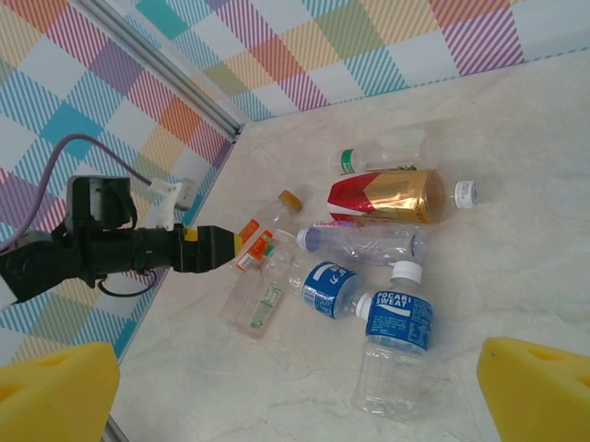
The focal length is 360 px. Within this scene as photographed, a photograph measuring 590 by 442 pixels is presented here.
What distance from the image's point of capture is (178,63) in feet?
2.743

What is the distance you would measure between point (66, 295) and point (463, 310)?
74.5 centimetres

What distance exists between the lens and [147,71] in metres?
0.833

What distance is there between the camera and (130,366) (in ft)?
2.341

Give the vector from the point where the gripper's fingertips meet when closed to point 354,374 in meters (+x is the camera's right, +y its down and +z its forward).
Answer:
(0.072, 0.141, 0.324)

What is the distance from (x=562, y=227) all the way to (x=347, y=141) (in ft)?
1.179

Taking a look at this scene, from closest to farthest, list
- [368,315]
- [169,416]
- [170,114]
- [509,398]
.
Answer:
[509,398] → [368,315] → [169,416] → [170,114]

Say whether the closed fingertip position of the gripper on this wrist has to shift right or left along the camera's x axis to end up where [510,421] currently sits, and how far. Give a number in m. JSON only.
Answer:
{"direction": "right", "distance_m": 0.048}

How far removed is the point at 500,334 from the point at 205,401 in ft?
1.367

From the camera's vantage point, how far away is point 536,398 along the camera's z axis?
2.85 inches

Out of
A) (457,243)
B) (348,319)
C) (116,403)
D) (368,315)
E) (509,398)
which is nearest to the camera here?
(509,398)

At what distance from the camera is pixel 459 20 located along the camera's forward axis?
1.576 ft

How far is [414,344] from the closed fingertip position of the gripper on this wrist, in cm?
28.9

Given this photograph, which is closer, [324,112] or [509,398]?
[509,398]

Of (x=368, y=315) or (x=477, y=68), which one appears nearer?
(x=368, y=315)

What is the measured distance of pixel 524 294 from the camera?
0.349m

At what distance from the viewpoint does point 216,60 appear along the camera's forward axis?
77.0cm

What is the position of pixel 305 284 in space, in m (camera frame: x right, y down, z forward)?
(0.018, 0.076, 0.449)

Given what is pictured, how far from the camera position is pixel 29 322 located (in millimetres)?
703

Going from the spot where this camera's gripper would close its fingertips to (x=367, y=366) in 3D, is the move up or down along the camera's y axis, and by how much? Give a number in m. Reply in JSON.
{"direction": "down", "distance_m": 0.119}

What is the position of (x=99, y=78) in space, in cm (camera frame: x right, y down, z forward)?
(-40.8, -30.6, 76.4)

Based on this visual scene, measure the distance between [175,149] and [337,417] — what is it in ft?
2.361

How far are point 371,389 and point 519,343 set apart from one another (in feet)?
1.130

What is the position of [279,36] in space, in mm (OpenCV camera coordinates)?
(-19, -330, 638)

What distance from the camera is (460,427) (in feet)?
1.075

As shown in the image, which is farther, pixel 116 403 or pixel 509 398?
pixel 116 403

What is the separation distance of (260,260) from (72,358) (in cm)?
49.7
